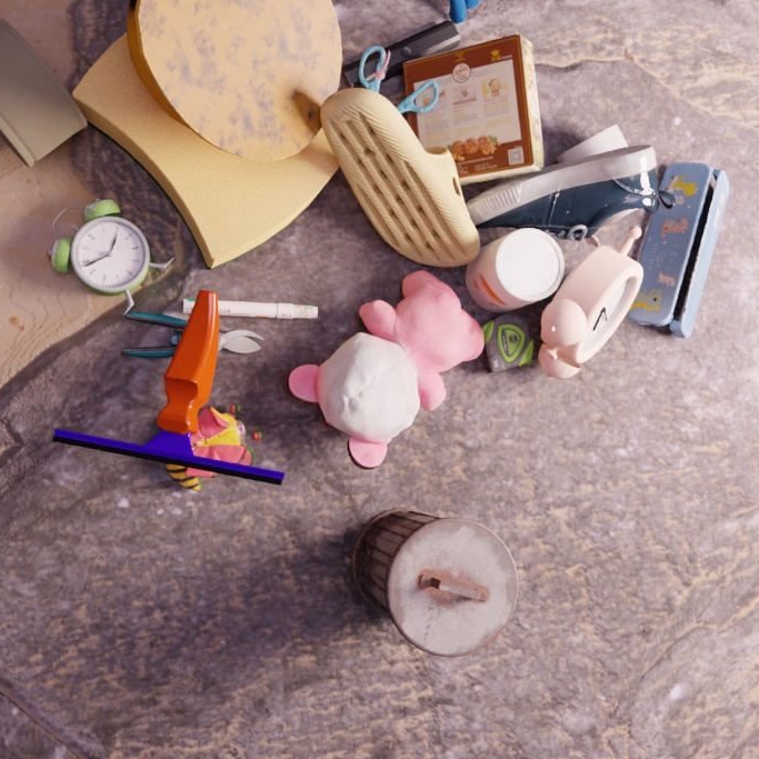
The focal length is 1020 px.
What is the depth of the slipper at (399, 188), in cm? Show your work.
Opposite edges: (357, 88), (452, 267)
Physical span parallel to the image plane ≈ 21.6 cm
Span in pixels = √((452 − 357)² + (267 − 88)²) = 203 px
Depth = focal length × physical span / span in pixels = 1020 × 21.6 / 203 = 108.5 cm
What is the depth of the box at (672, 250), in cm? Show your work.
Opposite edges: (699, 163), (655, 327)
Physical span parallel to the image plane ≈ 20.6 cm
Span in pixels = √((699 − 655)² + (327 − 163)²) = 170 px
Depth = focal length × physical span / span in pixels = 1020 × 20.6 / 170 = 123.6 cm
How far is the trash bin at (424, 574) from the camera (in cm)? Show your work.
Opposite edges: (354, 579), (517, 579)
Physical span parallel to the image plane ≈ 16.8 cm
Span in pixels = 517 − 354 = 163 px
Depth = focal length × physical span / span in pixels = 1020 × 16.8 / 163 = 105.1 cm
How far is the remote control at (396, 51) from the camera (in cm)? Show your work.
Opposite edges: (344, 80), (459, 32)
Physical span parallel to the image plane ≈ 14.5 cm
Span in pixels = √((459 − 344)² + (80 − 32)²) = 125 px
Depth = focal length × physical span / span in pixels = 1020 × 14.5 / 125 = 118.3 cm
